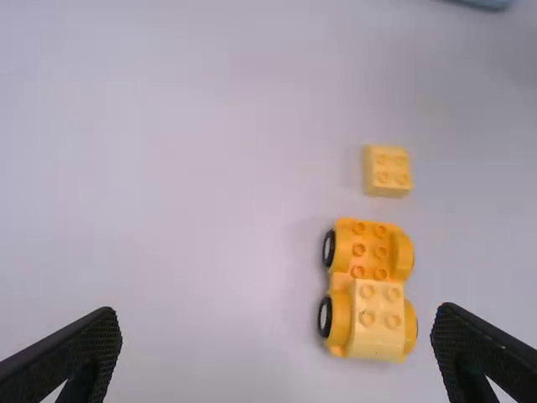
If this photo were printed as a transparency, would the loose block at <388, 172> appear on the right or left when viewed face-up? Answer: right
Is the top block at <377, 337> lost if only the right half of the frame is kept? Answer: no
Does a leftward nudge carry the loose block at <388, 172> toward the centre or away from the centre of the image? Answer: toward the centre
